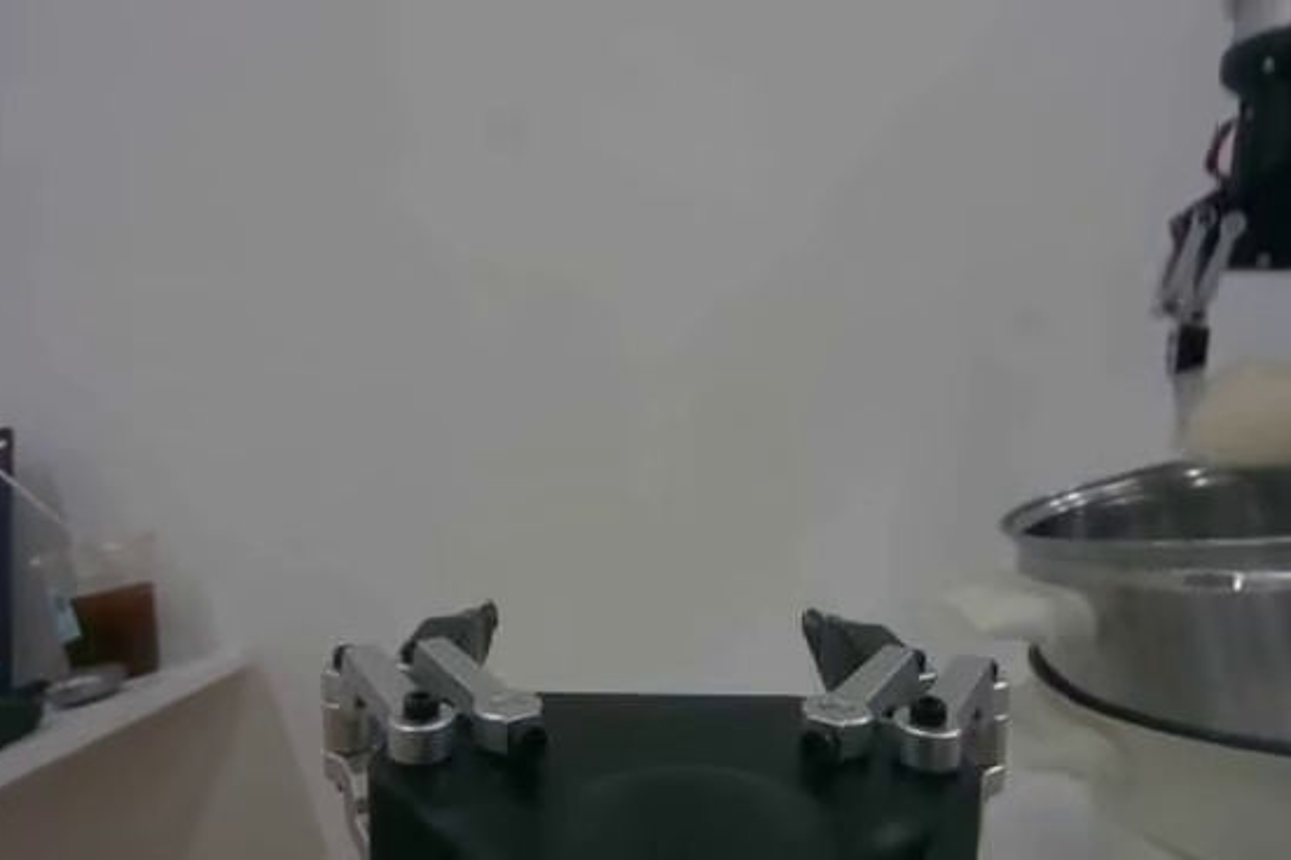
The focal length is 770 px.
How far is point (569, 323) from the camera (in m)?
0.692
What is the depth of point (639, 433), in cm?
69.1
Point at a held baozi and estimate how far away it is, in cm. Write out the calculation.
Location: (1266, 407)
Edge pixels: (1261, 366), (1268, 464)
Span in pixels = √((1268 − 1261)² + (464 − 366)²) = 98 px
True span ≈ 5.0 cm
Distance from the camera = focal length × true span ÷ span in pixels = 770 × 5.0 ÷ 98 = 39.3 cm
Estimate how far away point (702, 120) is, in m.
0.678
